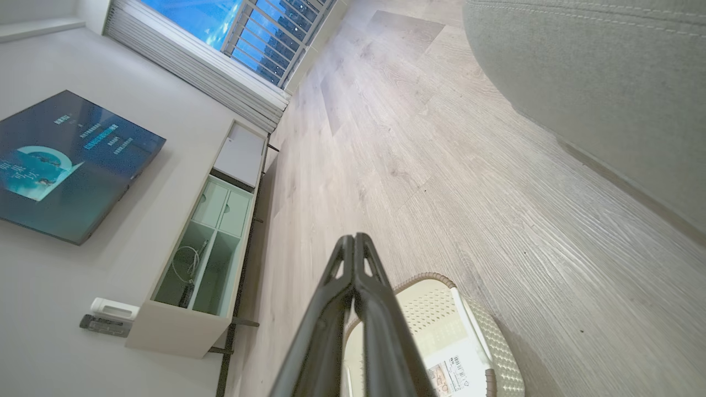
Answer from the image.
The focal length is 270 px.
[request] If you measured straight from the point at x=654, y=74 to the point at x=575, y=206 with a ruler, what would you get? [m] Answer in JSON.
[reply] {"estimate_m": 0.373}
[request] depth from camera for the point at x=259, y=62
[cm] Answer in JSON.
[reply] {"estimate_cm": 379.8}
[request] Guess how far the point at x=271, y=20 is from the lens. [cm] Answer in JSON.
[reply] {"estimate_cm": 359.9}
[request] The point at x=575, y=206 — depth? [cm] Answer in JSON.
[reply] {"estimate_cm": 47.3}
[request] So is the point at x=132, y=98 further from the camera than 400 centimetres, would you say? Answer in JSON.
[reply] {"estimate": false}
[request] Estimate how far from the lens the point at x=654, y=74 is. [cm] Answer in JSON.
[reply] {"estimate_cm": 16.9}
